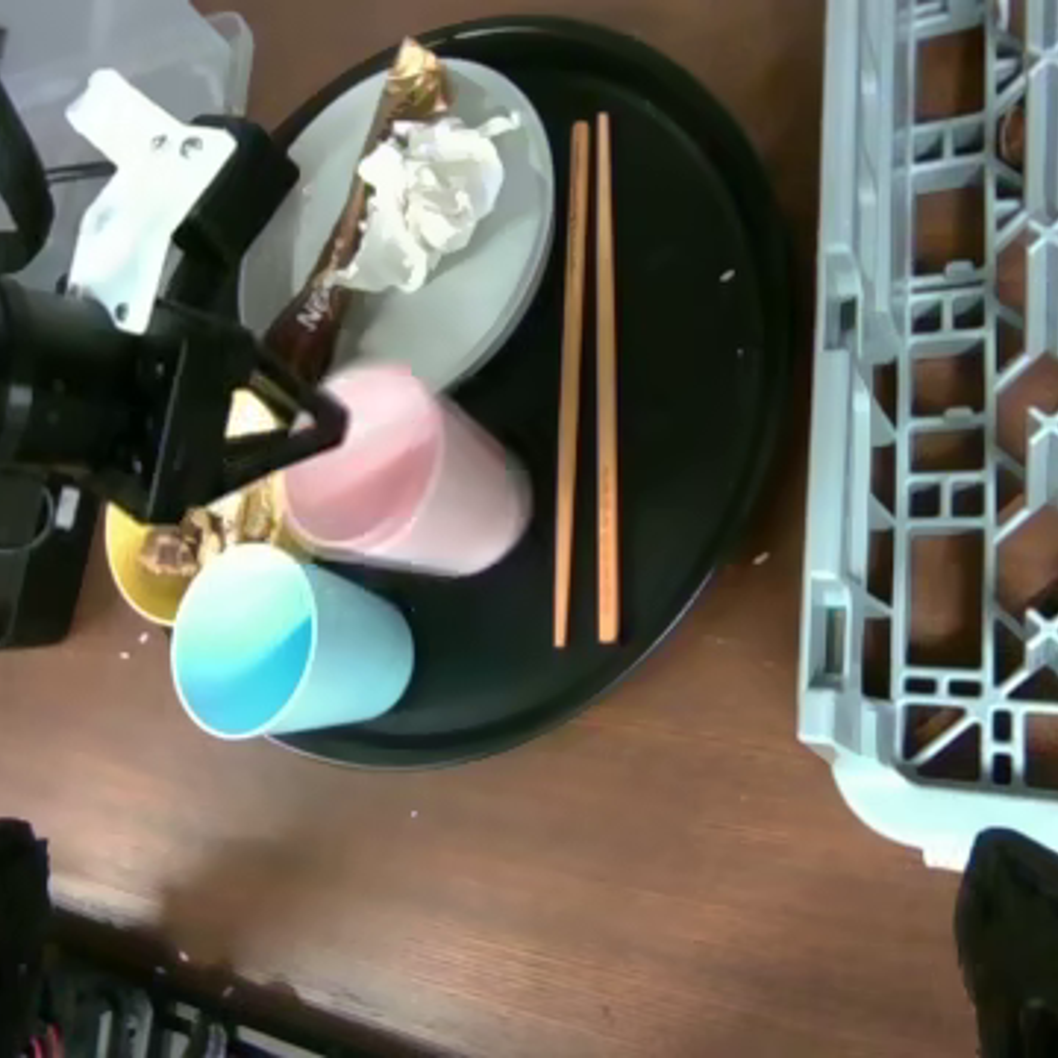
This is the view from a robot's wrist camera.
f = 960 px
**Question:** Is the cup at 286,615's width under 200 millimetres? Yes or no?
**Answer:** yes

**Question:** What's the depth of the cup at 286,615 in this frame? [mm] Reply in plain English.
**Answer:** Seen from the camera, the cup at 286,615 lies at a depth of 414 millimetres.

